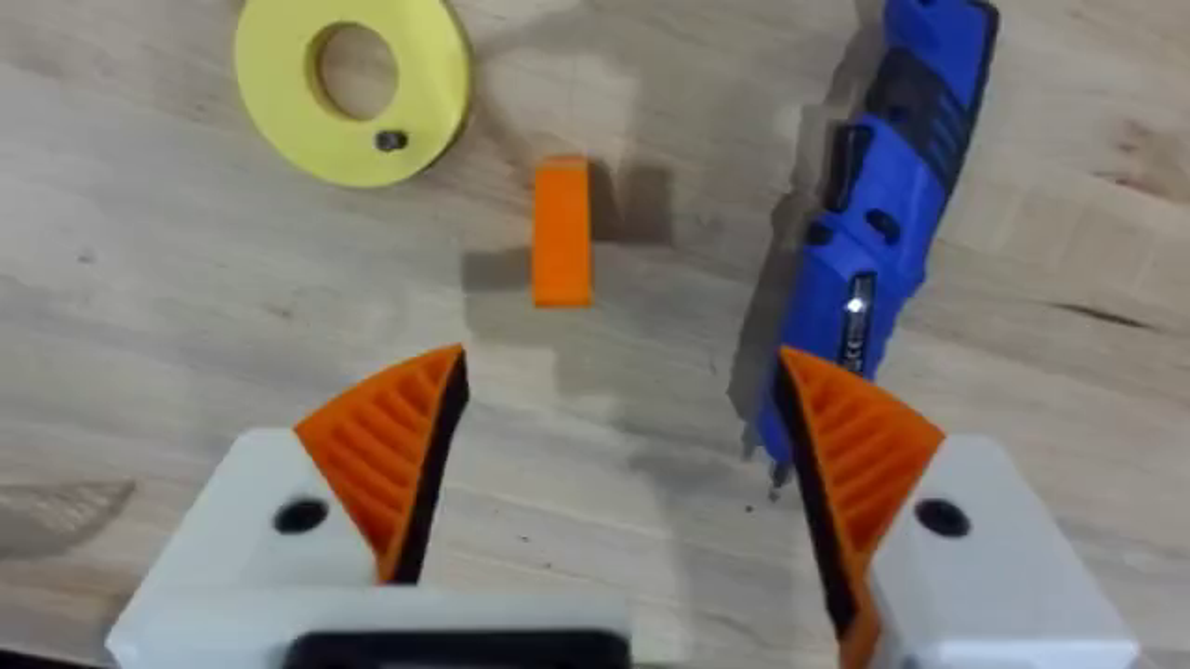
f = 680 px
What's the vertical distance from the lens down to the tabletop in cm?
30.5
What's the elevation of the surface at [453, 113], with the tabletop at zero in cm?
1.6
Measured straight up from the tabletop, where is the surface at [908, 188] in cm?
3.9
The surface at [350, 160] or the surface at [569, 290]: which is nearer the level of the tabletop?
surface at [350, 160]
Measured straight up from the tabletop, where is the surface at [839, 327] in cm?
4.3
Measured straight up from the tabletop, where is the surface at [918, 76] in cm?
3.4
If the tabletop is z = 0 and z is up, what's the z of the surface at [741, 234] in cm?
0.0
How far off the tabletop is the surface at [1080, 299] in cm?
0.0
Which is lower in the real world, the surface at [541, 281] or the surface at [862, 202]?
surface at [862, 202]
